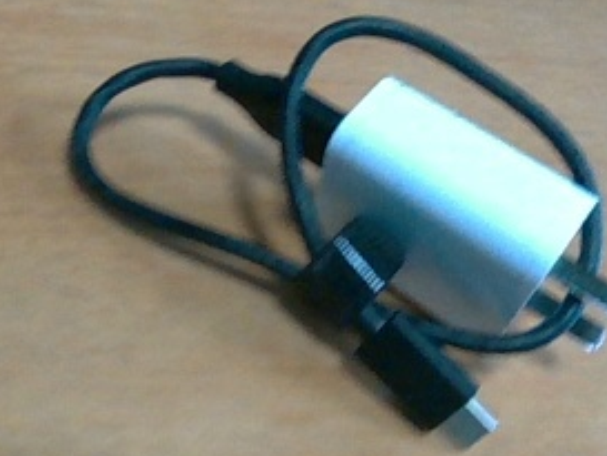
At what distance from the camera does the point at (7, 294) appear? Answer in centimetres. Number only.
16
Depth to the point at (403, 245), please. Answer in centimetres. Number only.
17
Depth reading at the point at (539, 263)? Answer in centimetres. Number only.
16
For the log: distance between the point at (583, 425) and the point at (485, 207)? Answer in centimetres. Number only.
5
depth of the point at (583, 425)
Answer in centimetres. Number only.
18
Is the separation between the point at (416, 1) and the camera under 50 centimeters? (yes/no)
Yes.
